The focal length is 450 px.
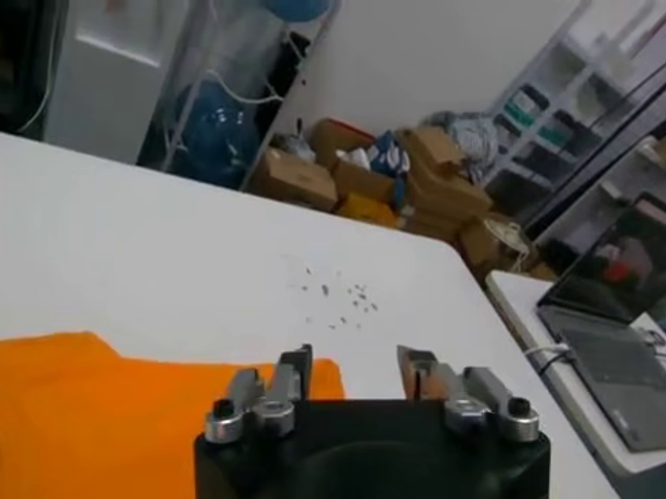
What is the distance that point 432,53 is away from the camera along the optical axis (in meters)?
2.17

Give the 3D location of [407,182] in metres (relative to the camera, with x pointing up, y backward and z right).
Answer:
(0.332, -2.212, 0.370)

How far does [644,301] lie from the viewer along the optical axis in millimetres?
881

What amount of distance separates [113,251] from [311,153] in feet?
5.50

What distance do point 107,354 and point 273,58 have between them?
1.77 metres

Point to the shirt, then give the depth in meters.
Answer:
(33,406), 0.277 meters

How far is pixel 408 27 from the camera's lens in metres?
2.03

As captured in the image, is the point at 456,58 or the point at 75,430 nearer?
the point at 75,430

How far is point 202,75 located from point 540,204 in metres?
2.16

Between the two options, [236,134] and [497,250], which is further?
[497,250]

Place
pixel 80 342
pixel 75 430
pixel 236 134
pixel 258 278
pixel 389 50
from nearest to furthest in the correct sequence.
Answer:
1. pixel 75 430
2. pixel 80 342
3. pixel 258 278
4. pixel 236 134
5. pixel 389 50

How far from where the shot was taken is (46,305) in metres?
0.33

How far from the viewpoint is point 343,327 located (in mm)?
491

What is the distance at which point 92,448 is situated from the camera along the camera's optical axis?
27.8 cm

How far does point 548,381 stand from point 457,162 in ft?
5.52

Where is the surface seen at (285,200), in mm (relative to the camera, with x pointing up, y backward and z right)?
(199, -1794, -190)

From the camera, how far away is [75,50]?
1.30 meters

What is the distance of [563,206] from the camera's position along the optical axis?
2620 millimetres
